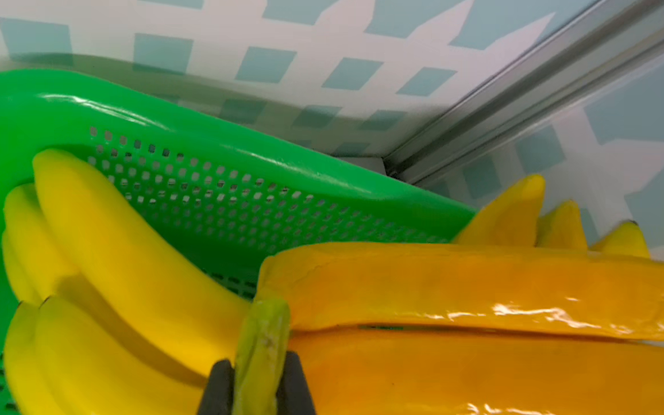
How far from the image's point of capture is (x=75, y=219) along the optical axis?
149mm

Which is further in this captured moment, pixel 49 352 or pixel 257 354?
pixel 49 352

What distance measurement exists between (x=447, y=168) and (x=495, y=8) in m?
0.16

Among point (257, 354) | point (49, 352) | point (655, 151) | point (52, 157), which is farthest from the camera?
point (655, 151)

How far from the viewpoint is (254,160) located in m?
0.19

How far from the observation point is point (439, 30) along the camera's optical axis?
252mm

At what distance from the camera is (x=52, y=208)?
15.1 cm

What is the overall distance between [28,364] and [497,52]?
1.043ft

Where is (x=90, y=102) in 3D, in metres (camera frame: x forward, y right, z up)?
(0.153, -0.108, 0.044)

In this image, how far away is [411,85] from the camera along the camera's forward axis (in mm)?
299

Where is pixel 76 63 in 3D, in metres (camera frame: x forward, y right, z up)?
(0.188, -0.143, 0.076)

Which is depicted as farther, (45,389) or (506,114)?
(506,114)

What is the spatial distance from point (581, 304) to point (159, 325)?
15.5cm

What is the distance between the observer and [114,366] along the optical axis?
0.464ft

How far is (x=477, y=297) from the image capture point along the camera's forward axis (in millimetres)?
153

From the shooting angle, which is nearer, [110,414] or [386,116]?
[110,414]

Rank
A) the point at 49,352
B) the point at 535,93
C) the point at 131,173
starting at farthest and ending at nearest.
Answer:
1. the point at 535,93
2. the point at 131,173
3. the point at 49,352

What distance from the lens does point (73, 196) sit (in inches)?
5.94

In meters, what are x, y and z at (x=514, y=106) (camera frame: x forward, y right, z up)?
(0.327, 0.135, 0.073)

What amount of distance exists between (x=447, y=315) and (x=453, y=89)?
0.698 ft

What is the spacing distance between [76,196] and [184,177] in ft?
0.19

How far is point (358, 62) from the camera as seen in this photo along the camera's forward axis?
0.26 m

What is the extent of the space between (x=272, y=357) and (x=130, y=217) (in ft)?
0.38
